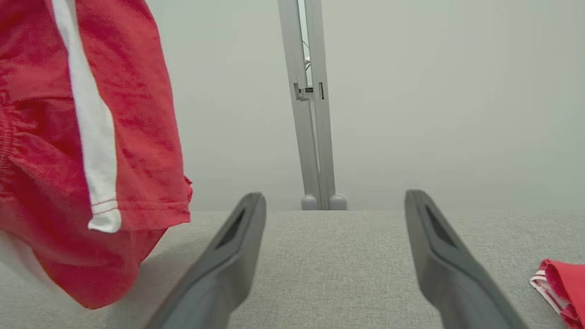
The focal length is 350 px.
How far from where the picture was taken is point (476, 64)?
630mm

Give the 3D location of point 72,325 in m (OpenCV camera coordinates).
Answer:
(-0.220, 0.161, 0.359)

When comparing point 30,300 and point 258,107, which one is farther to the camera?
point 258,107

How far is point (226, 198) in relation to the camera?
887 mm

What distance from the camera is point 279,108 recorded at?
2.502ft

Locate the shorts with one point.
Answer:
(25,132)

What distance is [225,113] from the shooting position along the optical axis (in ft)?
2.62

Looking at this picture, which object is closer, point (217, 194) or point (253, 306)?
point (253, 306)

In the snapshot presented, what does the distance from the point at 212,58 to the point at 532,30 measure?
0.61 m

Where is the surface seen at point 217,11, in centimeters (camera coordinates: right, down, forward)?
(-14.6, -30.3, 71.4)

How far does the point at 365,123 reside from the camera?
72.8 centimetres

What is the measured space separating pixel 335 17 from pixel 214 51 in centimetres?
26.0

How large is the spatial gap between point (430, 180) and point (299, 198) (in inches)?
11.94

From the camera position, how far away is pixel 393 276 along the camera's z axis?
358 mm

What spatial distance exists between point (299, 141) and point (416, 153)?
255mm

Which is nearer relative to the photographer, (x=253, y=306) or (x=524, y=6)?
(x=253, y=306)

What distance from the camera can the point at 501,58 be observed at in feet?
2.02

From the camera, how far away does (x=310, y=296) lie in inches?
13.65
